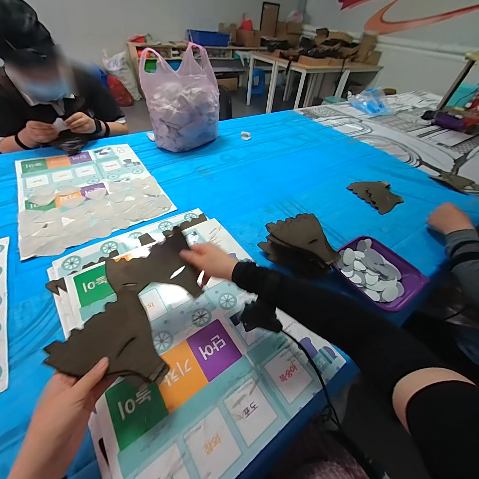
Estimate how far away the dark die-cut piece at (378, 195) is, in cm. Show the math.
Edge pixels: (353, 182), (391, 211)
True size ≈ 17.9 cm
Size in pixels = √((391 - 353)² + (211 - 182)²) = 48 px
Focal length ≈ 220 px
Depth = focal length · true size / size in pixels = 220 · 17.9 / 48 = 82.0 cm
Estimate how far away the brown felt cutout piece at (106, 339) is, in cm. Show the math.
Edge pixels: (44, 361), (165, 362)
True size ≈ 17.7 cm
Size in pixels = √((165 - 44)² + (362 - 361)²) = 121 px
Depth = focal length · true size / size in pixels = 220 · 17.7 / 121 = 32.2 cm
